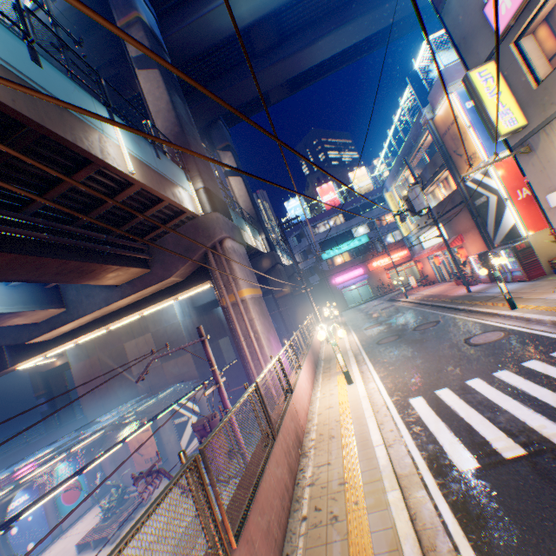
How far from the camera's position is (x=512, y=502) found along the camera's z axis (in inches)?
152

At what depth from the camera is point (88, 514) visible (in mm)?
22469

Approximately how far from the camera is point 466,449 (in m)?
5.14

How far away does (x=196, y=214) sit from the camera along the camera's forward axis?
13.6 meters

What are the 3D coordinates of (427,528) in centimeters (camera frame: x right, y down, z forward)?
(213, 356, 394)

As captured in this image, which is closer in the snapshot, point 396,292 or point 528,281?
point 528,281

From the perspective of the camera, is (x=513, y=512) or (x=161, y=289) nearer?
(x=513, y=512)

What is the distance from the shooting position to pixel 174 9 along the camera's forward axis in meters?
19.6

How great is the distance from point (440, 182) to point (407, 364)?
61.2 ft

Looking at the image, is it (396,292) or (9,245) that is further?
(396,292)

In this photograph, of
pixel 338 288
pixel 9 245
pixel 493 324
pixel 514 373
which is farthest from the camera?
pixel 338 288

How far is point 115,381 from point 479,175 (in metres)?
32.4

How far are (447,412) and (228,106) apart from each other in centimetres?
761

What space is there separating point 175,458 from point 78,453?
8190mm

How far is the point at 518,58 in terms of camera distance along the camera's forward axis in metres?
8.53

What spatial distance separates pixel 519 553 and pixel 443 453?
6.73 feet

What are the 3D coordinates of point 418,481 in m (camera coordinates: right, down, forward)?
(2.44, 3.54, 4.84)

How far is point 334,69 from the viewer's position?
101 ft

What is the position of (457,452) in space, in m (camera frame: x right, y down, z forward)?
(3.33, 3.24, 5.17)

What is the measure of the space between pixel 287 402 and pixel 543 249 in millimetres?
16264

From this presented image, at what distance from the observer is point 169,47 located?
66.9 feet

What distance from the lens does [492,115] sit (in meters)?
9.23

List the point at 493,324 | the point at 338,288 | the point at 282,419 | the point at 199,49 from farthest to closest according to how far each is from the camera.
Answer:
the point at 338,288
the point at 199,49
the point at 493,324
the point at 282,419
